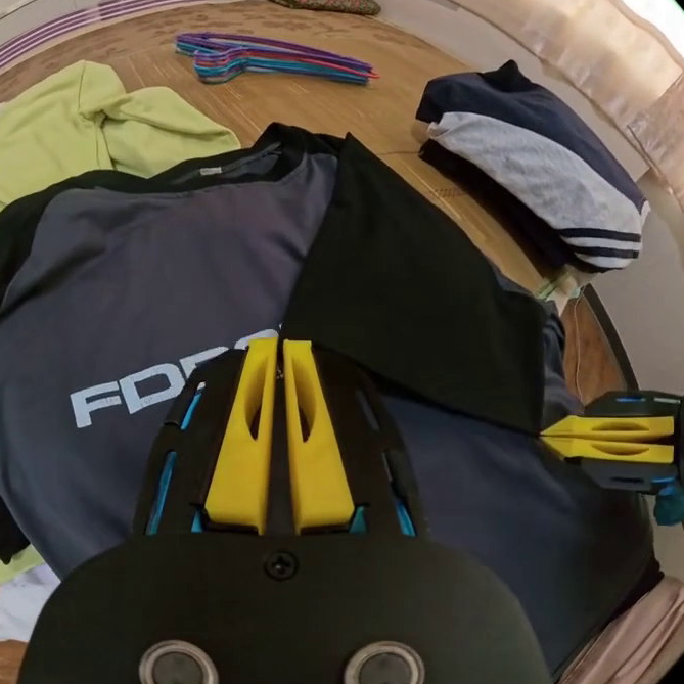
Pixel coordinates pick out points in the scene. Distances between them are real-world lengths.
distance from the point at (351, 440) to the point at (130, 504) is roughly 12.1 cm
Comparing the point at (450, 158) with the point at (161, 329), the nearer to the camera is the point at (161, 329).
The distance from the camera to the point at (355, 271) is 21.9 cm.
